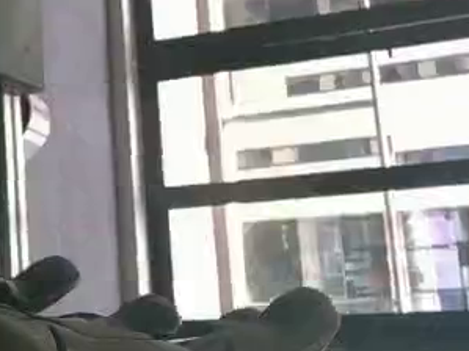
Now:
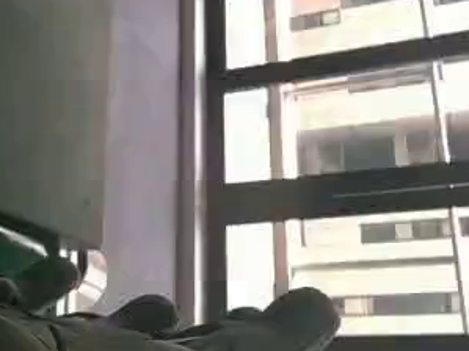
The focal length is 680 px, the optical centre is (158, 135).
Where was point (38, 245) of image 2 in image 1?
out of view
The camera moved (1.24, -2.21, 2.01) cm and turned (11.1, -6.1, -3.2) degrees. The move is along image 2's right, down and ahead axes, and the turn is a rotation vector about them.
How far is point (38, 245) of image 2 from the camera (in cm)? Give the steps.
Match in image 1: out of view, so can't triangulate
Depth by eye ≈ 57.6 cm
